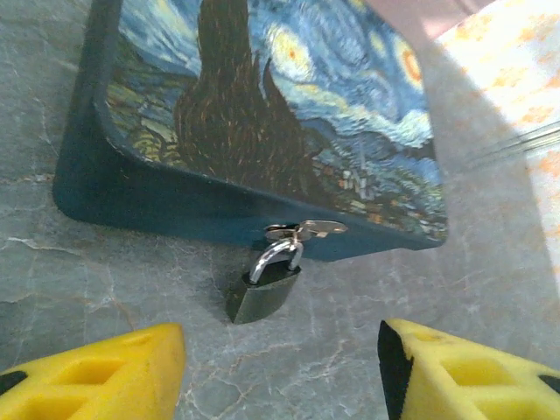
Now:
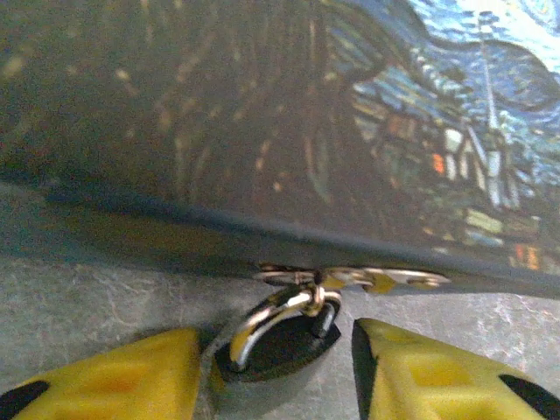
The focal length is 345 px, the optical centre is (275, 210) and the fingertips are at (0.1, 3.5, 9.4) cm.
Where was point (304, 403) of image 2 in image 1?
[278, 320]
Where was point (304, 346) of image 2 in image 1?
[283, 273]
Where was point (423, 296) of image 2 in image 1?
[345, 260]
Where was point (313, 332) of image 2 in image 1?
[288, 267]
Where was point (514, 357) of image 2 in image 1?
[401, 303]
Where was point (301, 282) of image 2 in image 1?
[286, 235]
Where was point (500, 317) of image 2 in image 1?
[393, 278]
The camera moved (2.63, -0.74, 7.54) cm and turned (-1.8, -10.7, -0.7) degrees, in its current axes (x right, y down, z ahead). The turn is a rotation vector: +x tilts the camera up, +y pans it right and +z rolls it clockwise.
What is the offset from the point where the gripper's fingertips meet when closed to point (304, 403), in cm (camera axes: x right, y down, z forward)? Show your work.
Same point in image 1: (278, 320)
Lens distortion: small
With the camera's turn undone = (278, 320) rotated by (1.8, 10.7, 0.7) degrees = (342, 311)
Parallax in y = 311 - 403 = -92 px
Pixels from centre = 311 - 210 = 101 px
Depth = (focal length × move down - pixels from centre × move ahead) / parallax = (345 × (-0.74) - 101 × 7.54) / (-92) = (-255.3 - 761.54) / (-92) = -1016.84 / (-92) = 11.1 cm
Right of the camera = (x - centre x) × depth / focal length = (304 - 275) × 11.1 / 345 = 0.9 cm
Down from the camera = (y - centre y) × depth / focal length = (403 - 210) × 11.1 / 345 = 6.2 cm
From the fingertips = (right, down, depth) - fingertips = (0.9, 6.2, 11.1) - (0.1, 3.5, 9.4) = (0.8, 2.7, 1.7) cm
Between the fingers? no
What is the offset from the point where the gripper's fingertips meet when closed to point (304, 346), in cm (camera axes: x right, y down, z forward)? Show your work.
Same point in image 1: (283, 273)
Lens distortion: small
With the camera's turn undone = (283, 273) rotated by (1.8, 10.7, 0.7) degrees = (348, 264)
Parallax in y = 264 - 346 = -82 px
Pixels from centre = 264 - 210 = 54 px
Depth = (focal length × move down - pixels from centre × move ahead) / parallax = (345 × (-0.74) - 54 × 7.54) / (-82) = (-255.3 - 407.16) / (-82) = -662.46 / (-82) = 8.1 cm
Right of the camera = (x - centre x) × depth / focal length = (304 - 275) × 8.1 / 345 = 0.7 cm
Down from the camera = (y - centre y) × depth / focal length = (346 - 210) × 8.1 / 345 = 3.2 cm
From the fingertips = (right, down, depth) - fingertips = (0.7, 3.2, 8.1) - (0.1, 3.5, 9.4) = (0.6, -0.3, -1.3) cm
Between the fingers? yes
